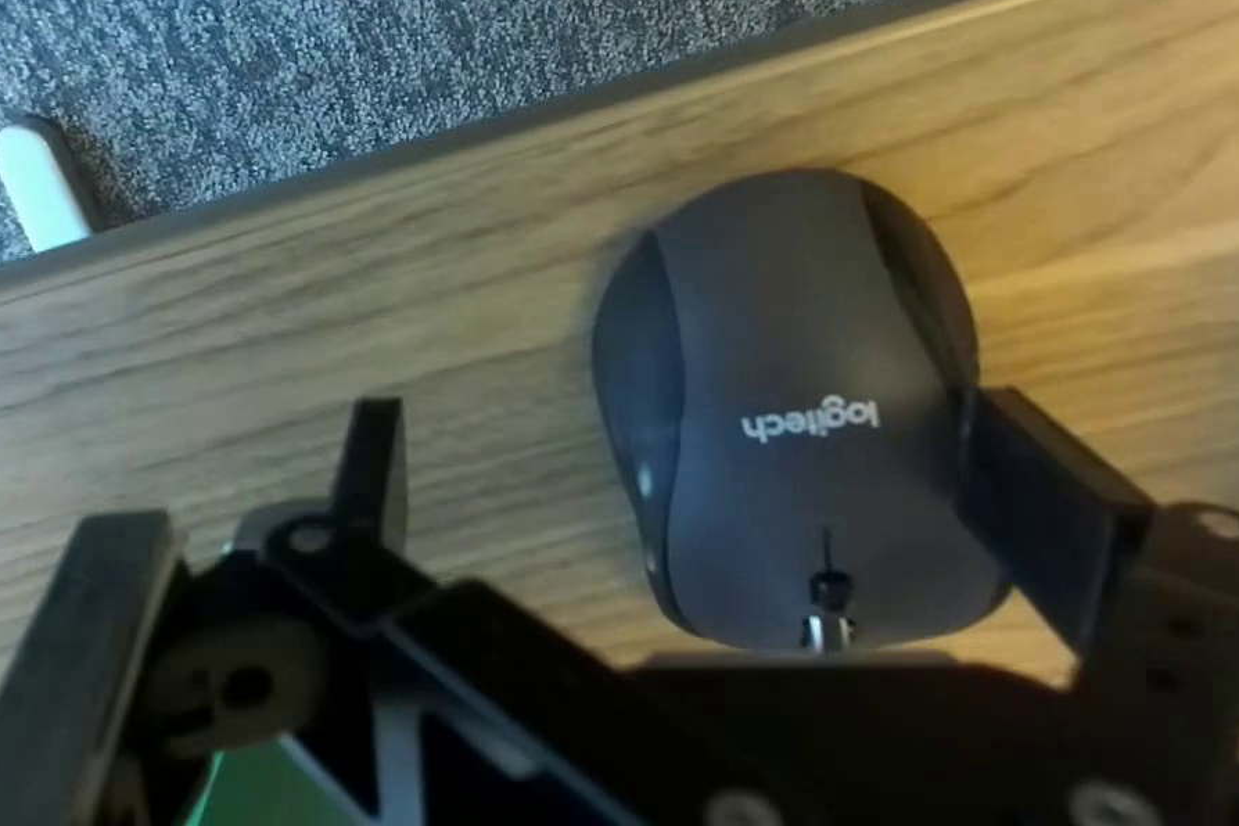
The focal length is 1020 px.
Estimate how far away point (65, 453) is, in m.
0.22
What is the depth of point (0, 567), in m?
0.23
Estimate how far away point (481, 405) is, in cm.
20.7
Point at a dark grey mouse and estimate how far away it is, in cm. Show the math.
Position in the image: (794, 367)
Edges: (609, 436), (974, 388)
Span in pixels = √((974 - 609)² + (436 - 388)²) = 368 px
Physical span ≈ 5.9 cm
Depth = focal length × physical span / span in pixels = 1020 × 5.9 / 368 = 16.4 cm
